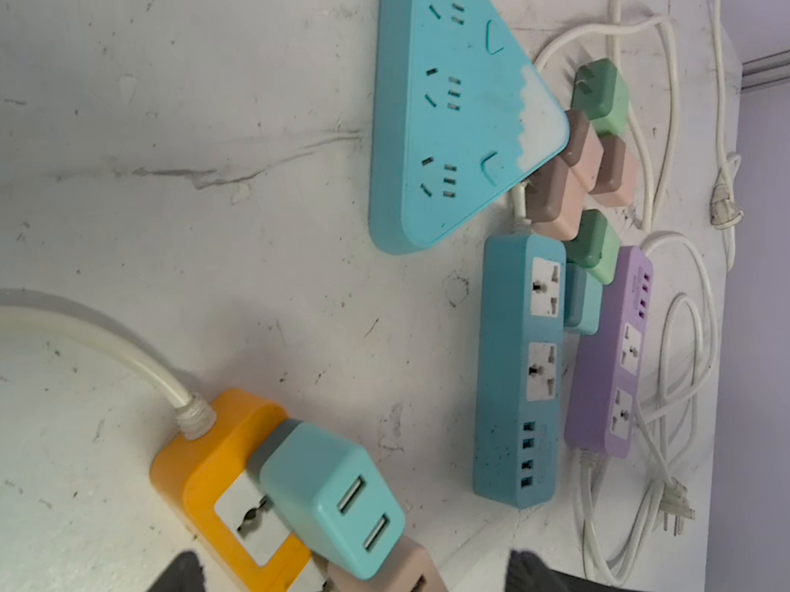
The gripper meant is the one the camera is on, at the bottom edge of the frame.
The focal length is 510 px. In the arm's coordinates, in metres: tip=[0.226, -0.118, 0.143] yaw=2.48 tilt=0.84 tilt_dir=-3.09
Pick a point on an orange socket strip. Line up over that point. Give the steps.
Orange socket strip: at (204, 480)
Going straight down, the gripper lands at: (139, 450)
Gap right in the image ~ 0.013 m
Gap up in the image ~ -0.007 m
Image right, in the arm's axes = (cos(yaw), sin(yaw)) = (cos(2.48), sin(2.48)) = (-0.789, 0.614)
Image up, in the arm's axes = (-sin(yaw), cos(yaw)) = (-0.614, -0.789)
Move = gap right * image right + gap up * image up = 0.013 * (-0.789, 0.614) + (-0.007) * (-0.614, -0.789) = (-0.006, 0.014) m
Goal = tip + move = (0.226, -0.118) + (-0.006, 0.014) = (0.220, -0.104) m
Length of the move = sqrt((-0.006)**2 + 0.014**2) = 0.015 m
Already lined up (within 0.02 m)? 0.015 < 0.02, so yes
